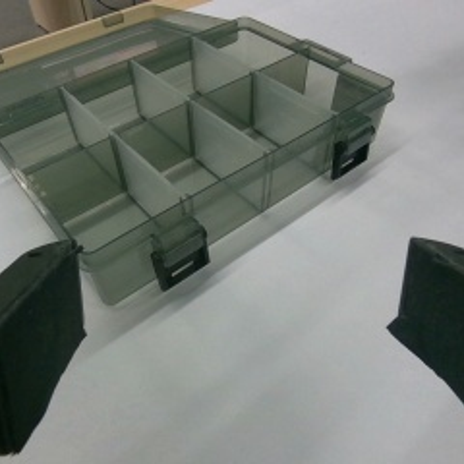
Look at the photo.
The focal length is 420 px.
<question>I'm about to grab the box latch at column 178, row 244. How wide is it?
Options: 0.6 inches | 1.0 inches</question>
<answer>1.0 inches</answer>
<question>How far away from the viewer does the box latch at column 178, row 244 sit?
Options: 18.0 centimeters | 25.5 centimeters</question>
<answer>18.0 centimeters</answer>
